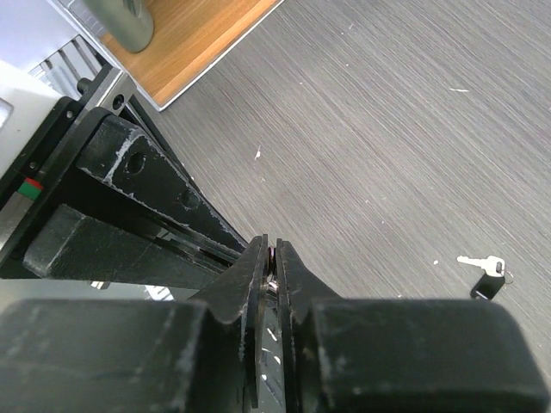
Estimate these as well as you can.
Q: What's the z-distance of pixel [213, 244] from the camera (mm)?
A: around 151 mm
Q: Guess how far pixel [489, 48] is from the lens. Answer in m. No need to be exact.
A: around 0.46 m
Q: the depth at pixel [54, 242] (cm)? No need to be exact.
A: around 10 cm
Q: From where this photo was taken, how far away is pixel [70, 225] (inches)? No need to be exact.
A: around 4 in
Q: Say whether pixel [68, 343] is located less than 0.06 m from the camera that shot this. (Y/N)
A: Y
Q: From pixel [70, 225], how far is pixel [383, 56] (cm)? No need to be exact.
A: around 50 cm
